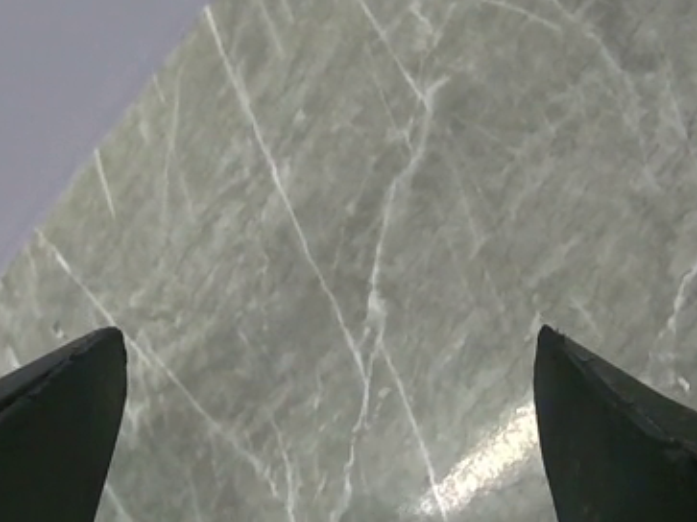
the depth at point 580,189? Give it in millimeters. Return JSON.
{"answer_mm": 428}
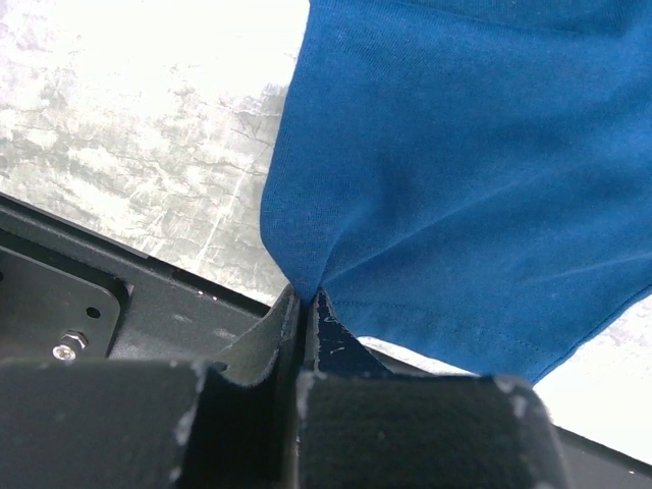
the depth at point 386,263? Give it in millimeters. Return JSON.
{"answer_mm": 161}
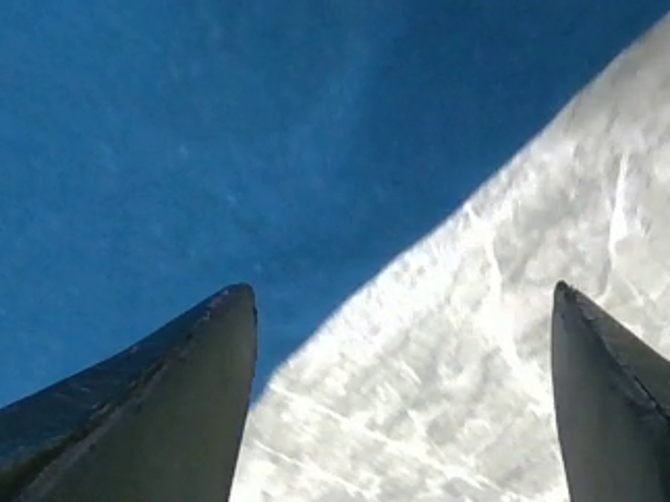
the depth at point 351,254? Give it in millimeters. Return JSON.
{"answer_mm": 195}
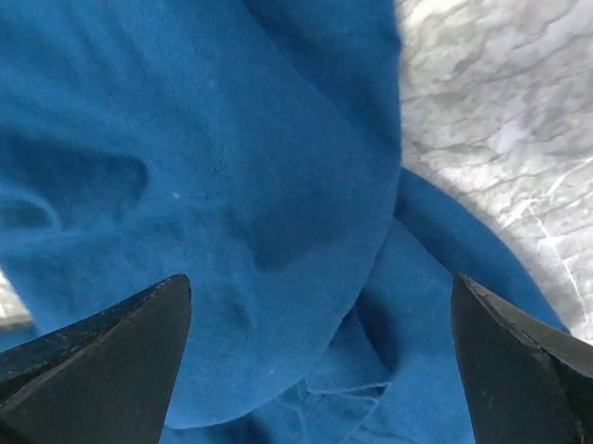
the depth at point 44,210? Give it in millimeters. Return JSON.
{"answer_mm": 166}
